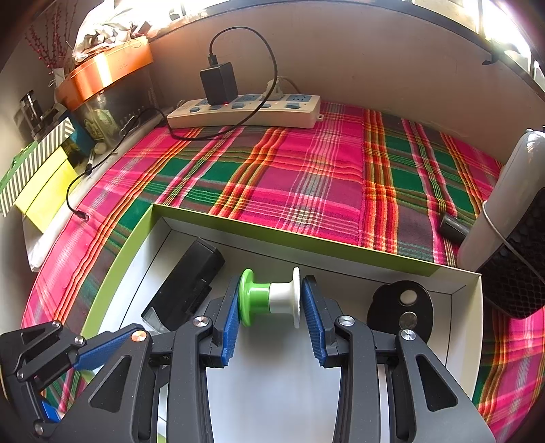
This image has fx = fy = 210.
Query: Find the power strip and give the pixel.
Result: (245,112)
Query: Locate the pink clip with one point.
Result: no pink clip in this image
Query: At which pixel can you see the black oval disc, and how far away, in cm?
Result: (402,307), 9.2 cm
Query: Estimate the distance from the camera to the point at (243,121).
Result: 24.7 cm
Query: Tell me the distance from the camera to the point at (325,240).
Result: 10.8 cm
